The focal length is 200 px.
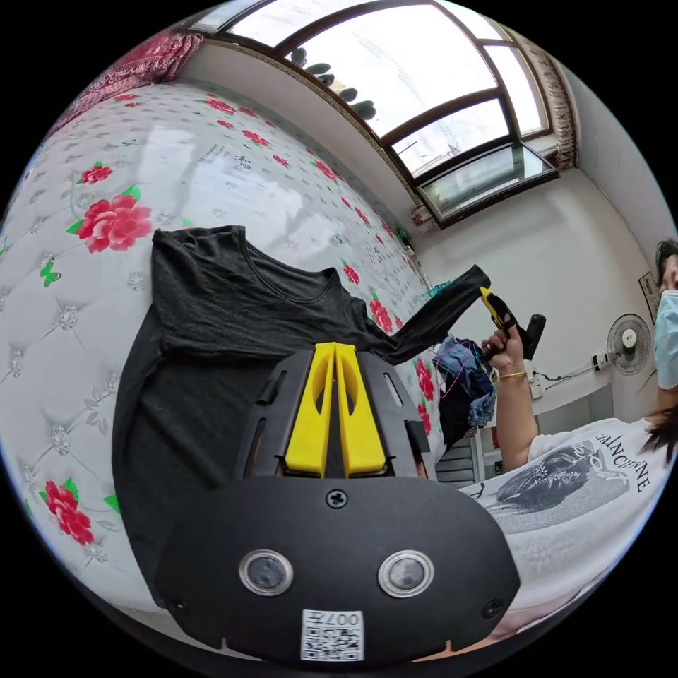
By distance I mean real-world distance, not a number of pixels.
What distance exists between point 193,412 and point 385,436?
0.193 metres

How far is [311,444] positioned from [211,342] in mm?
195

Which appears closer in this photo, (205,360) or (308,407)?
(308,407)

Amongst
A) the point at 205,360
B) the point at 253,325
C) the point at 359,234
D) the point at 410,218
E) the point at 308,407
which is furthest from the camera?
the point at 410,218

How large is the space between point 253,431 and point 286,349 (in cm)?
21.8

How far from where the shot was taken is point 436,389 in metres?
0.850

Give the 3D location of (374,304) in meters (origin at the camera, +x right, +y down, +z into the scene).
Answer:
(0.097, -0.124, 0.612)

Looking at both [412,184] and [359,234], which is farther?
[412,184]

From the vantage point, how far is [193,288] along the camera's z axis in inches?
7.80

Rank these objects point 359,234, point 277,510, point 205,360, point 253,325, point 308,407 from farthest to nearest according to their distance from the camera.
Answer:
point 359,234, point 253,325, point 205,360, point 308,407, point 277,510

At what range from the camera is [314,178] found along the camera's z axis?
2.158 feet

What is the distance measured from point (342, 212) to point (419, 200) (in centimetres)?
113.0

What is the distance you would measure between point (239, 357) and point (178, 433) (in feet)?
0.366

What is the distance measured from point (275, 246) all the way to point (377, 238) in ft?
2.683

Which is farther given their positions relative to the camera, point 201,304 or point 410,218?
point 410,218

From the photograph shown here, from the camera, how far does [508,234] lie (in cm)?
111.1

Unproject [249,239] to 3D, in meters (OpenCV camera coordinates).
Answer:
(-0.167, -0.185, 0.300)

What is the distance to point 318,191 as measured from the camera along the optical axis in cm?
62.9

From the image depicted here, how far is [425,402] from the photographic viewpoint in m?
0.684

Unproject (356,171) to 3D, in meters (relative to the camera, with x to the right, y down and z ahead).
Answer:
(0.089, -1.250, 1.111)

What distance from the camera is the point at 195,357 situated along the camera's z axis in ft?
0.590

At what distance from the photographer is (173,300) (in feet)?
0.569

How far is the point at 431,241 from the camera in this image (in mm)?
1607
